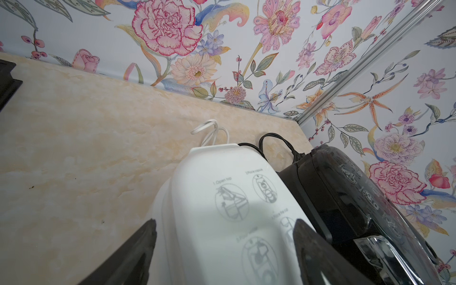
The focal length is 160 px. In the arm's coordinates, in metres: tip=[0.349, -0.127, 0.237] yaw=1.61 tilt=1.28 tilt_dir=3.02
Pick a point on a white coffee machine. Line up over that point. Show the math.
White coffee machine: pixel (222, 192)
Spot straight below the gripper: (226, 229)
Offset right in the image ≈ -0.006 m
Offset up in the image ≈ 0.018 m
Image right, in the arm's axes = (cos(yaw), sin(yaw)) = (cos(1.61), sin(1.61)) = (-0.039, 0.999)
Image up, in the arm's axes = (-sin(yaw), cos(yaw)) = (-0.999, -0.039)
Move = offset right × image right + offset up × image up = -0.006 × (-0.039, 0.999) + 0.018 × (-0.999, -0.039) = (-0.018, -0.007) m
New position = tip + move = (0.349, -0.127) + (-0.018, -0.007) = (0.331, -0.134) m
Distance to move = √((-0.018)² + (-0.007)²) = 0.019 m
Lined up before the move (within 0.02 m)? 0.019 < 0.02, so yes
